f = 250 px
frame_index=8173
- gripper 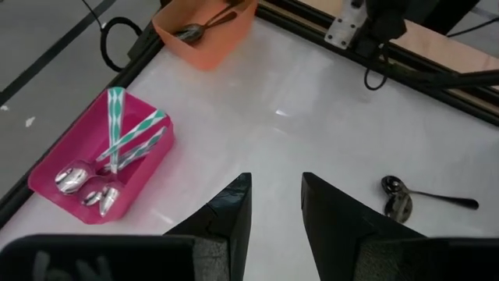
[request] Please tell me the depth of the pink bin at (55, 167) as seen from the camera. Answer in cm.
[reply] 37.1
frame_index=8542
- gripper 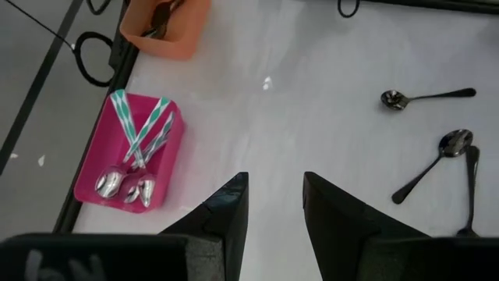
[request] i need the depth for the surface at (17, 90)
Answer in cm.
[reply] 150.6
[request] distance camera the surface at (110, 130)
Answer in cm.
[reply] 44.1
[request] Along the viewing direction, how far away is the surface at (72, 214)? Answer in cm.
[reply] 43.6
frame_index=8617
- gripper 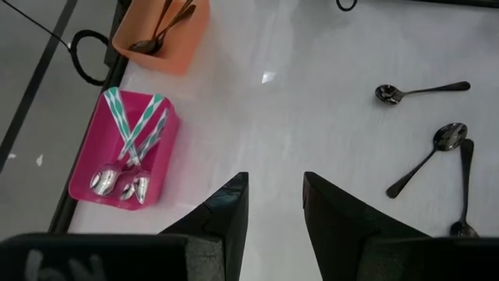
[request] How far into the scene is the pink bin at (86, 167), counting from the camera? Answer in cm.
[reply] 41.0
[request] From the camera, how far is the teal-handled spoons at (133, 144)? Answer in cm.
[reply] 42.0
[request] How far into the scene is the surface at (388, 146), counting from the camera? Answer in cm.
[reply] 43.3
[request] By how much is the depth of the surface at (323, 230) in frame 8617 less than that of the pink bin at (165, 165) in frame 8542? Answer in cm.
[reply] 32.6
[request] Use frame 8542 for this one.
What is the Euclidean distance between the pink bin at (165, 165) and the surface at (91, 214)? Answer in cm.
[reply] 17.2
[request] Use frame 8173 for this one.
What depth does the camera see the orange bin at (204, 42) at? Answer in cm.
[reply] 51.9
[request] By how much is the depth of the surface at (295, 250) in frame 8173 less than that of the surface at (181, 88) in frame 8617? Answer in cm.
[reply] 10.2
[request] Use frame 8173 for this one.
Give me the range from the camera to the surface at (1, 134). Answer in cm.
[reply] 130.5
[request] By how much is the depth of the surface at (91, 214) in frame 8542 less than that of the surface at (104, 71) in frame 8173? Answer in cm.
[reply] 102.0
